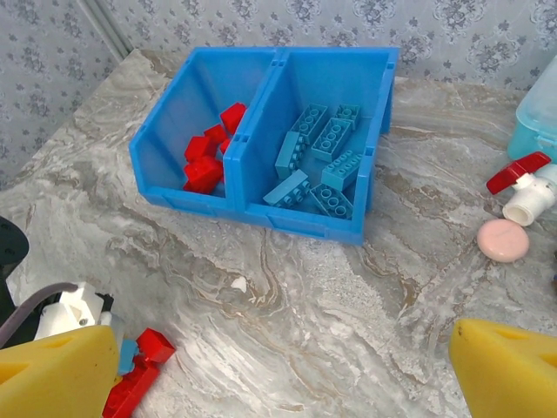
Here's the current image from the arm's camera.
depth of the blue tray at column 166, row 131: 48.6 centimetres
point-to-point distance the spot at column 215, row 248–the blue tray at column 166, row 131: 18.3 centimetres
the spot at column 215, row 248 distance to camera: 45.9 centimetres
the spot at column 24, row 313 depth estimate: 27.6 centimetres
